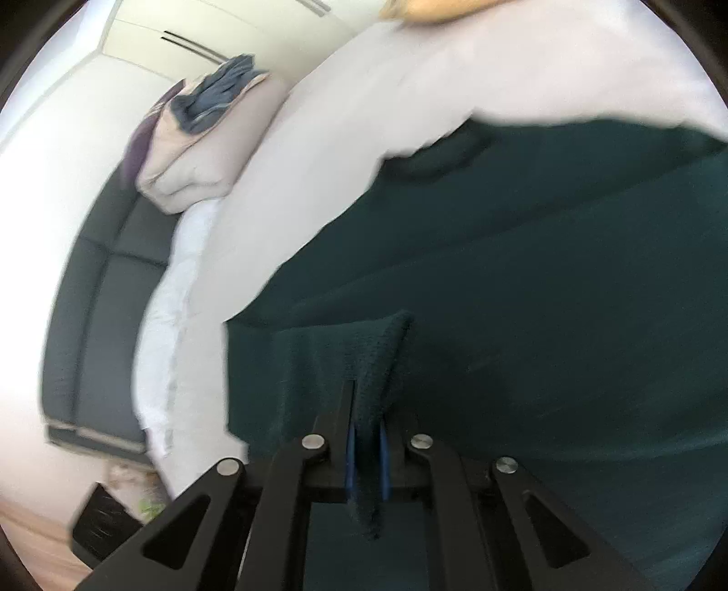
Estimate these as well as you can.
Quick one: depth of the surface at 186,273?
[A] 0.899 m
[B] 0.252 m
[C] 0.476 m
A
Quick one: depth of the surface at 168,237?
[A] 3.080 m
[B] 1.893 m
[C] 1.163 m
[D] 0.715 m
C
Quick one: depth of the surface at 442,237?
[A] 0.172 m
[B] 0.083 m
A
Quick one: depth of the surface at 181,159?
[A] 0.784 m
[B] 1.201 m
A
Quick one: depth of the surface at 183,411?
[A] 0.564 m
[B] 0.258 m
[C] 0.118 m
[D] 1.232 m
A
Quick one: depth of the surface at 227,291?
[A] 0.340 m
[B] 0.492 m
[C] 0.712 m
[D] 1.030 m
B
